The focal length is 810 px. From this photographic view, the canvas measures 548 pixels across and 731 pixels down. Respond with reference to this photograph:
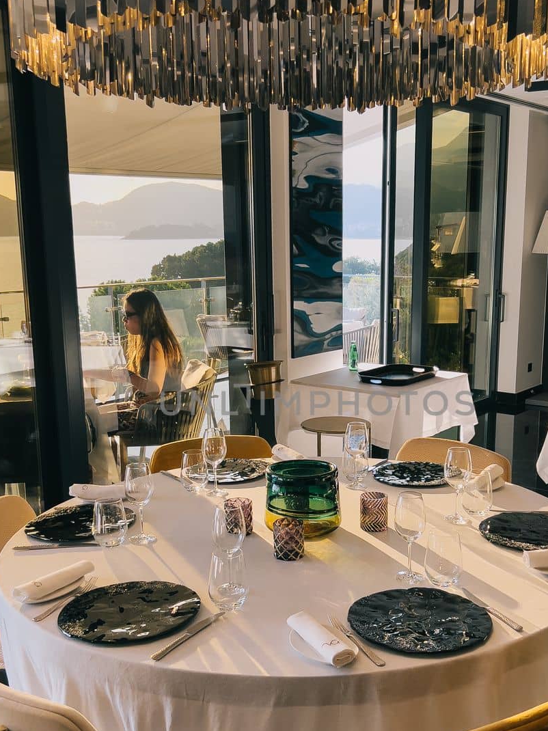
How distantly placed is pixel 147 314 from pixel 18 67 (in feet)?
7.52

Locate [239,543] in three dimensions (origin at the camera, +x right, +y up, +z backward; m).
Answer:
(-0.08, -0.40, -1.82)

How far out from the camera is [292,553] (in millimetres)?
2075

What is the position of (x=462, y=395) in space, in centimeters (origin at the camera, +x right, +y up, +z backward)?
(122, -20, -517)

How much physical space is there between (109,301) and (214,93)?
1863mm

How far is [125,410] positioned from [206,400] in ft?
2.08

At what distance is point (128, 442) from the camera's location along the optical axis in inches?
169

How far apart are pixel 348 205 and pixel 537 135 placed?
2884mm

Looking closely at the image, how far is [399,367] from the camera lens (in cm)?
513

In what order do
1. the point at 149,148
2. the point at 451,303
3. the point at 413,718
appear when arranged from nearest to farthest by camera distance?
the point at 413,718 < the point at 149,148 < the point at 451,303

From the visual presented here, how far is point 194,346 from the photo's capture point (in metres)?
4.62

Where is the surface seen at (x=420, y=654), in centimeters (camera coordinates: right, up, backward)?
(29, -58, -158)

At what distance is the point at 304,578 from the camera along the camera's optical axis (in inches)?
77.8

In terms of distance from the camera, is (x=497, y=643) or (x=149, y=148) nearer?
(x=497, y=643)

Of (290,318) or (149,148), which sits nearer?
(149,148)

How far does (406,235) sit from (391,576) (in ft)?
15.9

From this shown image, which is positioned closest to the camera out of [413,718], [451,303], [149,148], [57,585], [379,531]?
[413,718]

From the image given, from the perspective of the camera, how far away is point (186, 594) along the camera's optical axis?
1.88 metres

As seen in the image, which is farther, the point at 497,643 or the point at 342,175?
the point at 342,175

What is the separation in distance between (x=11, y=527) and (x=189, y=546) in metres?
0.67

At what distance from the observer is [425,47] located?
2224mm

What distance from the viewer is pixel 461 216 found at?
23.2 ft

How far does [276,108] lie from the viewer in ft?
16.2
